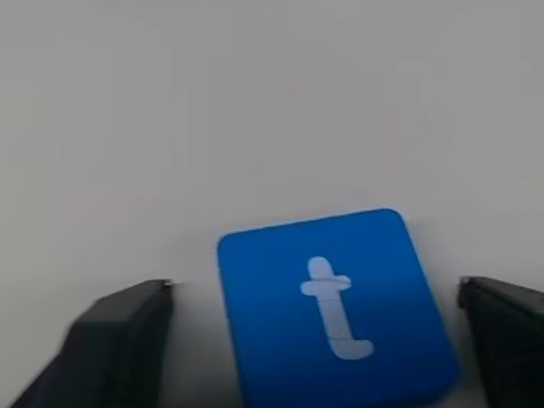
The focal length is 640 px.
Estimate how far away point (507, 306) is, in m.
0.085
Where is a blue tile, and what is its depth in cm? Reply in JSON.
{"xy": [335, 323], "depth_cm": 9.5}
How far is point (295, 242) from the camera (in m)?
0.102
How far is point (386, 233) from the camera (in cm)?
10.3
